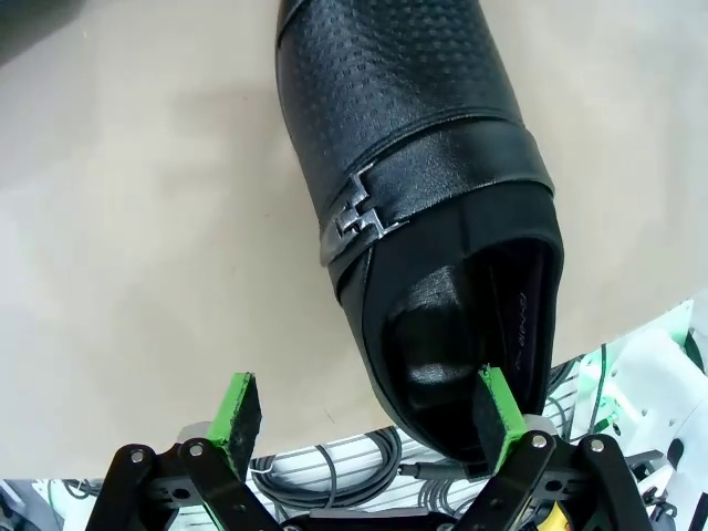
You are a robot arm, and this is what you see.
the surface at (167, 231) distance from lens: 182 mm
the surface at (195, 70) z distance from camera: 156 mm
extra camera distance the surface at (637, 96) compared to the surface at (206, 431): 94 mm
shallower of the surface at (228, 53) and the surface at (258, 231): the surface at (228, 53)
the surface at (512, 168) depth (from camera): 105 mm
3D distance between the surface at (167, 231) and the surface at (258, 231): 47 mm
